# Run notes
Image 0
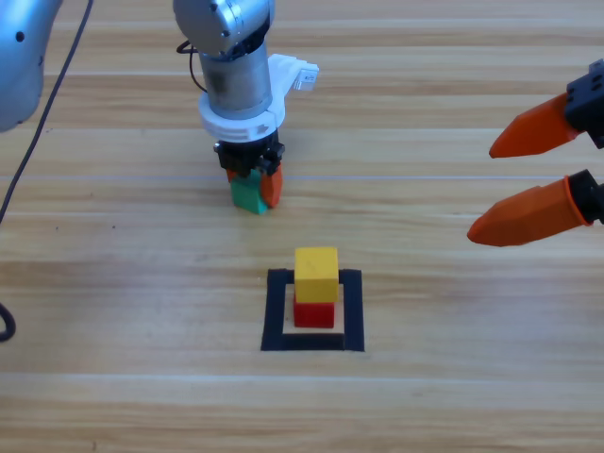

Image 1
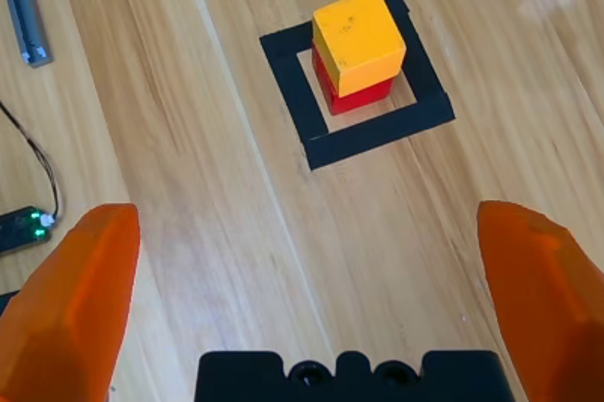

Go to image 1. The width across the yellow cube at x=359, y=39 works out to 4 centimeters.
